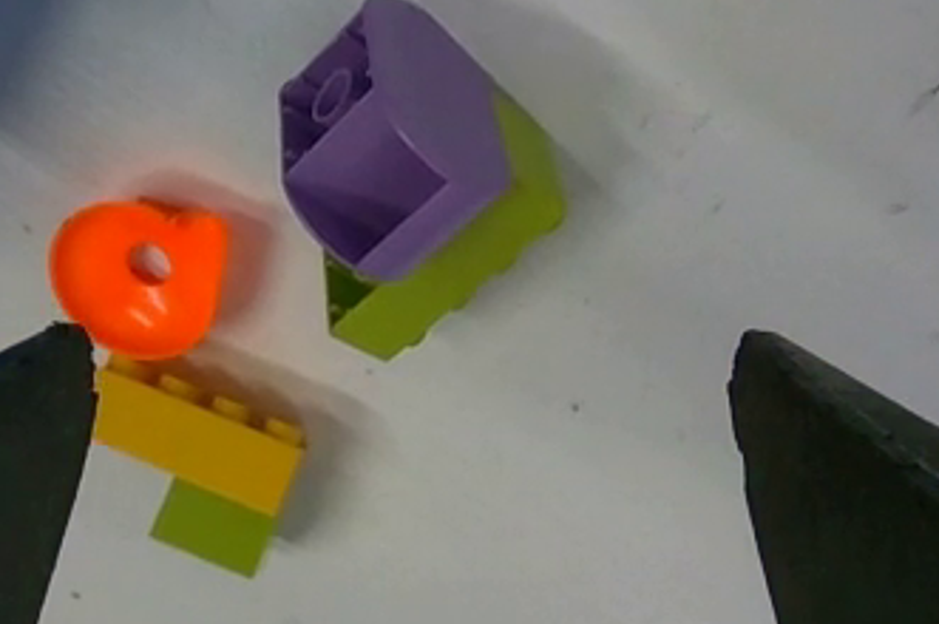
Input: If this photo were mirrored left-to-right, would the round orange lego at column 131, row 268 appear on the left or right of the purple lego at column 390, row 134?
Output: Right.
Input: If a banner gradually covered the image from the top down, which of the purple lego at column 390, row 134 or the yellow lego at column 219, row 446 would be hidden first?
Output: The purple lego.
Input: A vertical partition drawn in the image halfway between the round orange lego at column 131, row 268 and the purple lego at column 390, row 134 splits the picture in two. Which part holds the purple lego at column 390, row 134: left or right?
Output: Right.
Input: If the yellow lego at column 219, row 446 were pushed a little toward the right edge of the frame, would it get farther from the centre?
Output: No.
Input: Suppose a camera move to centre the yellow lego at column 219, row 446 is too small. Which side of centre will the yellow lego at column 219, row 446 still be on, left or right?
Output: Left.
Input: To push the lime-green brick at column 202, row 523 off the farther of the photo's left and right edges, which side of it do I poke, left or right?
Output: Left.
